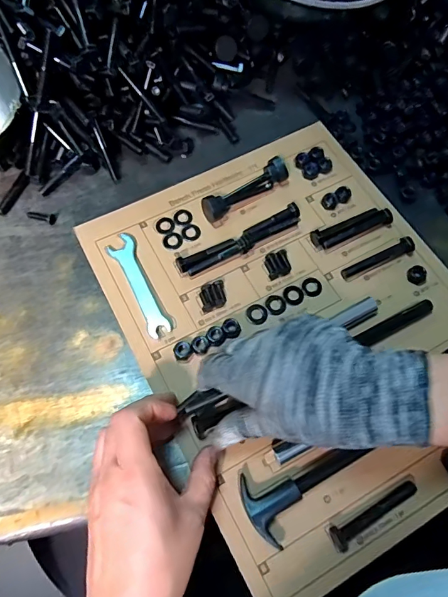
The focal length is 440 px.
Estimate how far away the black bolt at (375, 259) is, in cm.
42.3
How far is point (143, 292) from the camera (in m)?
0.42
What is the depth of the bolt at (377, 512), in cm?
33.2
